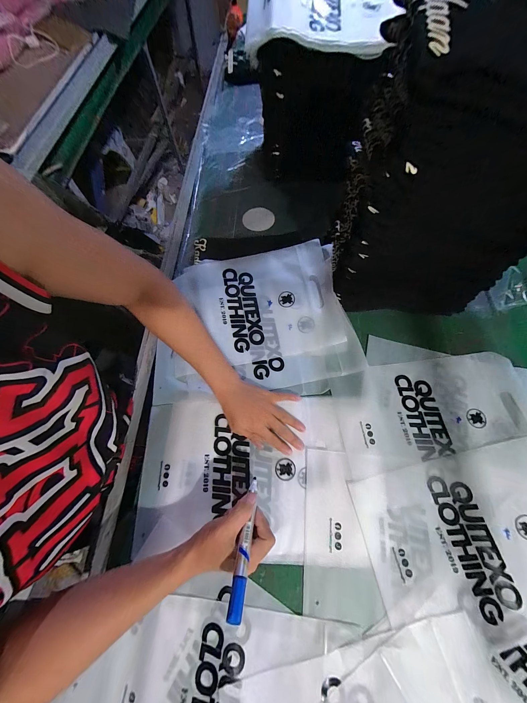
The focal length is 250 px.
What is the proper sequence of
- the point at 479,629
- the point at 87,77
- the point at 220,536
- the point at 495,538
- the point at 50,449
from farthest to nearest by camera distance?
the point at 87,77, the point at 495,538, the point at 479,629, the point at 220,536, the point at 50,449

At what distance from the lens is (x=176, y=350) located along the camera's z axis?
431 mm

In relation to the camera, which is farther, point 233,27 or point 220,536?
point 233,27

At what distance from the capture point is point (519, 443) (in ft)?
1.510

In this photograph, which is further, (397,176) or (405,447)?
(405,447)

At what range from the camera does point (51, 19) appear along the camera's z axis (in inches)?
43.63

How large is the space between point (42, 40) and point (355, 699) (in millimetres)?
2220

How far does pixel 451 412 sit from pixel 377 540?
0.274m

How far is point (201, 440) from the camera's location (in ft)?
1.547

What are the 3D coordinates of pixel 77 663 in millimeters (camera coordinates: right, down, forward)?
(-202, 340, 275)

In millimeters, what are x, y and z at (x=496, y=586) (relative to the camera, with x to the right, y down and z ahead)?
(358, 360, 387)

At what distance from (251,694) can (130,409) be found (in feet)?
1.470

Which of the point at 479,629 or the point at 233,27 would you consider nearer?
the point at 479,629

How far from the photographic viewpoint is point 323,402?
0.490 meters

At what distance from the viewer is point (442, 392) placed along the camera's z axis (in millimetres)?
505

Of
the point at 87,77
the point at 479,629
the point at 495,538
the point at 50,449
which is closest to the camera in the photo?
the point at 50,449

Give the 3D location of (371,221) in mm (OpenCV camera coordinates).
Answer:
(166, -200, 386)

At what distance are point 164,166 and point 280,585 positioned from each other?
264.7 centimetres

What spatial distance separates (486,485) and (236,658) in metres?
0.482

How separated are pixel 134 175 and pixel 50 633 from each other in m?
2.530

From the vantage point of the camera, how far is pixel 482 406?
49.3 cm

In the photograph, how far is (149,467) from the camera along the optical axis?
0.462 metres

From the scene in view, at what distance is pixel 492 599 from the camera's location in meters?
0.381
